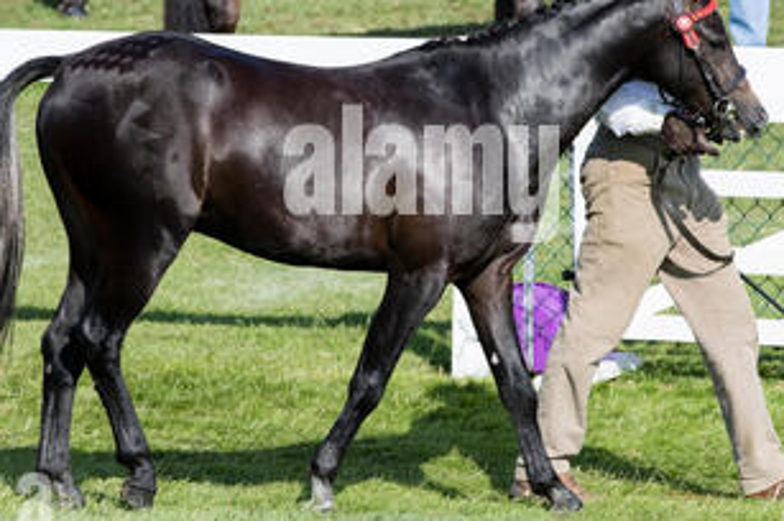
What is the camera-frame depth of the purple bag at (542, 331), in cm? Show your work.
Edges: (540, 281), (540, 374)
True size parallel to the image plane: about 33.9 cm
Size in the image = 374 - 281 = 93 px
Focal length: about 4040 px
Distance = focal length * true size / size in the image = 4040 * 33.9 / 93 = 1472.6 cm
